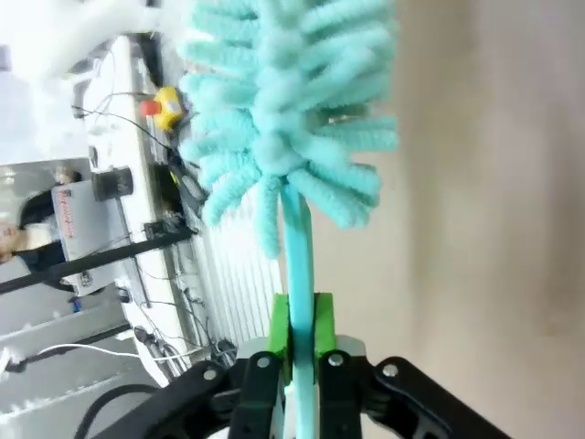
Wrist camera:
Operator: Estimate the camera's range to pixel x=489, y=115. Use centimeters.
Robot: roughly 19.5 cm
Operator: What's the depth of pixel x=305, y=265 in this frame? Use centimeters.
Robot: roughly 11.5 cm
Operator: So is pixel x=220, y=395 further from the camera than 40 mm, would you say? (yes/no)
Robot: yes
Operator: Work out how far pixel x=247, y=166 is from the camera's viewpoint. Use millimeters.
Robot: roughly 103 mm
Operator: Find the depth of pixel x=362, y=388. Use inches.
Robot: roughly 3.6 in
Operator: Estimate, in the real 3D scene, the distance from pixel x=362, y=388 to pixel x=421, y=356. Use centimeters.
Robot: roughly 22.3 cm
